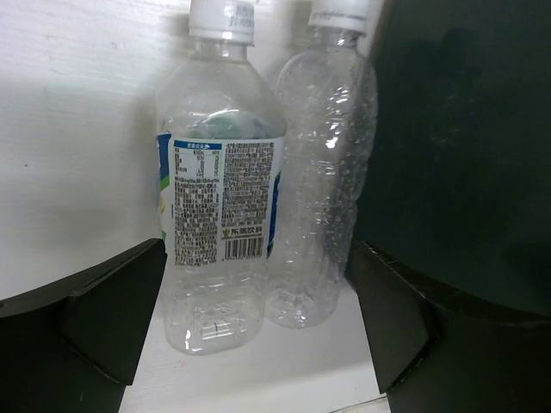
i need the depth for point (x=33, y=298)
3.2 inches.
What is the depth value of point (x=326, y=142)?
7.3 inches.
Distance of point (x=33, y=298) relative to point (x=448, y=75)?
8.0 inches.
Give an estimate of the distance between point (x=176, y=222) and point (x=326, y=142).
3.6 inches.
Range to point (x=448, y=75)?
7.0 inches.
